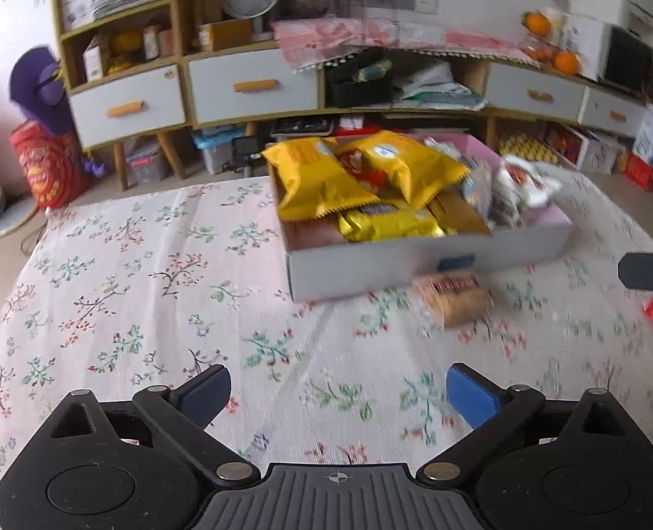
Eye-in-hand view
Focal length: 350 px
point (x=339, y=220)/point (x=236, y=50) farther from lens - Point (x=236, y=50).
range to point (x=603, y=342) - 21.2 cm.
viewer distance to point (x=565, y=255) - 29.2 cm.
